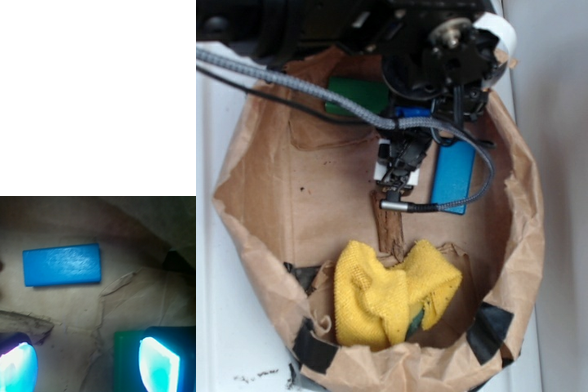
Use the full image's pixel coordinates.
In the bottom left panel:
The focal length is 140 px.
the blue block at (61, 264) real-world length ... 6.1 centimetres
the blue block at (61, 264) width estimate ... 2.9 centimetres
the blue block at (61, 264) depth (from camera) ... 11.0 centimetres
